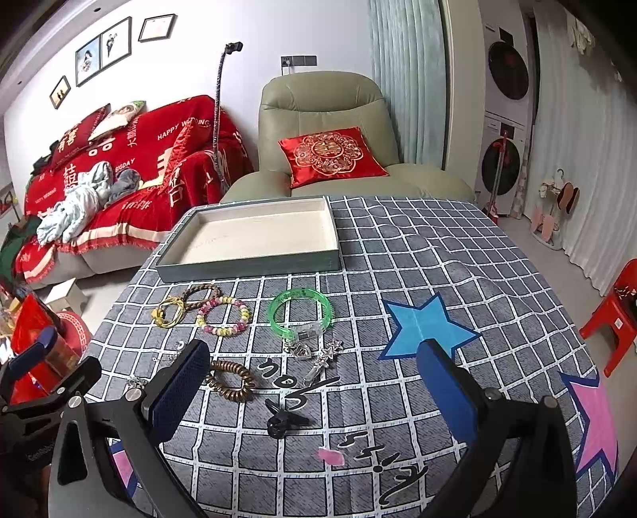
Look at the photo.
Q1. Which of these is closer to the viewer: the spot at (452, 270) or the spot at (275, 75)?
A1. The spot at (452, 270)

Q2. Report the depth value at the spot at (457, 408).
A2. About 6.3 cm

Q3. The spot at (422, 393) from the spot at (464, 241), distance?
A3. About 33.0 cm

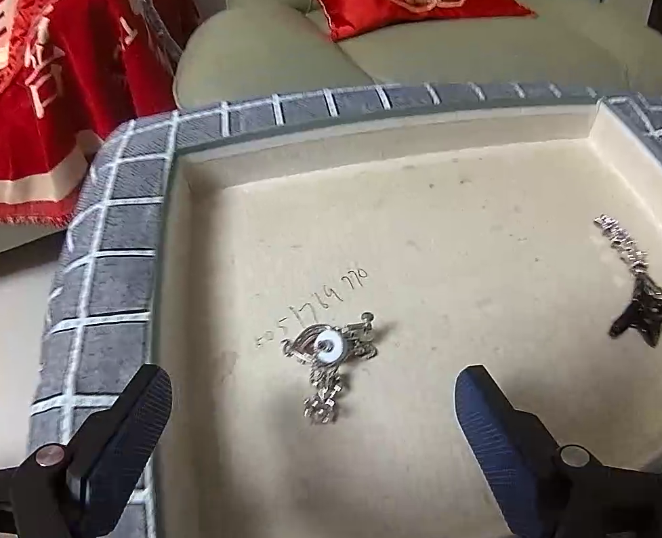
Q4. Which of these is closer to the viewer: the spot at (365, 190) or the spot at (114, 349)?
A4. The spot at (114, 349)

Q5. Report the depth value at the spot at (215, 402).
A5. About 16.0 cm

Q6. The spot at (134, 278) from the spot at (114, 349), distance?
A6. About 4.2 cm

